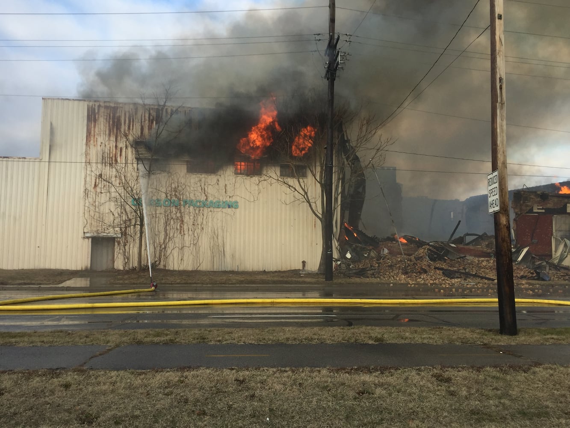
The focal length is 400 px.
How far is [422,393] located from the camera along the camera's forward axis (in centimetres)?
364

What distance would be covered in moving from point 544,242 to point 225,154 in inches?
766

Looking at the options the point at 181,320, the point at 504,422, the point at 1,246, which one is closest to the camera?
the point at 504,422

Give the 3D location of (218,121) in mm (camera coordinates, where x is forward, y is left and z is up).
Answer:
(20438, 3409, 4710)

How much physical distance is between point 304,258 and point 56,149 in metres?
13.7

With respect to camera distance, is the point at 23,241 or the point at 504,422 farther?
the point at 23,241

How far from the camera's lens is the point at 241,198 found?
69.1 ft

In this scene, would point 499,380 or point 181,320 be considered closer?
point 499,380

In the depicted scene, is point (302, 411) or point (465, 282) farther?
point (465, 282)

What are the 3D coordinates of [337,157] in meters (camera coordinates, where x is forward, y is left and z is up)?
(20.20, -2.64, 2.84)

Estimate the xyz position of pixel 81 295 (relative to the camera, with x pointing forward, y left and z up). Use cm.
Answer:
(1079, 550, -221)

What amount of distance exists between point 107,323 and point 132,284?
326 inches

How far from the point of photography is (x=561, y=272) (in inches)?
757

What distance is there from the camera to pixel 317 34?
17.3 meters

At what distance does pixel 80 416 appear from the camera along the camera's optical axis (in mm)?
3135

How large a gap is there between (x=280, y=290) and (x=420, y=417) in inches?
401

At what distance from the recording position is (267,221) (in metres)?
21.2

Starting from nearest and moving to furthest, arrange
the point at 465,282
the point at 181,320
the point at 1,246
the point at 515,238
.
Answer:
the point at 181,320, the point at 465,282, the point at 1,246, the point at 515,238

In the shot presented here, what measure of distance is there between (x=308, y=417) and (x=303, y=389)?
563mm

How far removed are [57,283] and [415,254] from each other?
15889 millimetres

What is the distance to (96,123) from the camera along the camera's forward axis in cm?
2022

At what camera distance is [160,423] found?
9.93 ft

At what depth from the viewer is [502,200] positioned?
6.51m
